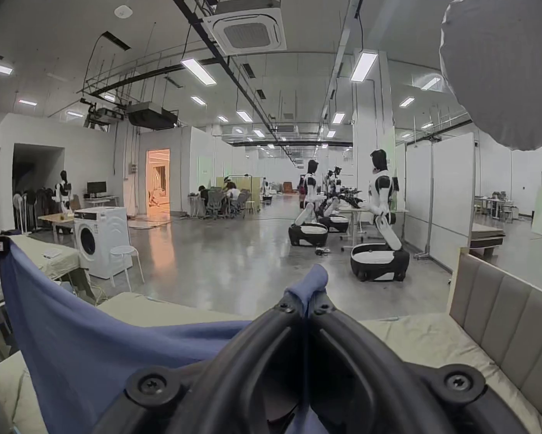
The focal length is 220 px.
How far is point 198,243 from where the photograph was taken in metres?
4.420

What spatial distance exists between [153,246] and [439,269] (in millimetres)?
4971

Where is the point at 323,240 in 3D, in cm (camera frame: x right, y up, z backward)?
(94.6, -44.2, -393.2)

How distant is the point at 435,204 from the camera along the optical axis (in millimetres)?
2627

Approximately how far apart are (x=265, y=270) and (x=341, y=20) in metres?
5.812

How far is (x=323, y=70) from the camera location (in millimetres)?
6302

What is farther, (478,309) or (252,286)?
(252,286)

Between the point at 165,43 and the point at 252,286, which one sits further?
the point at 165,43

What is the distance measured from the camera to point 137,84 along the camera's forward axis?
6.120 meters

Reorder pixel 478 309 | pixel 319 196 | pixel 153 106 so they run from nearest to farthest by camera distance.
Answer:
1. pixel 478 309
2. pixel 319 196
3. pixel 153 106

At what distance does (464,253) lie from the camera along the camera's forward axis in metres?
0.794

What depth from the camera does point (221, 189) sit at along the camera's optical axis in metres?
7.097

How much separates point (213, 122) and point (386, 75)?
263.01 inches

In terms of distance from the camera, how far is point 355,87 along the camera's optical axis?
537.2cm

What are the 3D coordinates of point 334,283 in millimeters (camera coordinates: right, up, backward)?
(735, -805, -2475)

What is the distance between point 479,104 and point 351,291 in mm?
2130

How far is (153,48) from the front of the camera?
15.459 feet

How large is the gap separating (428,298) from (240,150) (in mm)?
7965

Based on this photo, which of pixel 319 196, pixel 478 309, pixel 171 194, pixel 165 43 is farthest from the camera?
pixel 171 194

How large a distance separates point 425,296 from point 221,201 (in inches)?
248.22

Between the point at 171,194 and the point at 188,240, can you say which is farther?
the point at 171,194

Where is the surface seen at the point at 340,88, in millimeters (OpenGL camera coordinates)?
(2245, 4376, -6359)

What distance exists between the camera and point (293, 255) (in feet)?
11.898
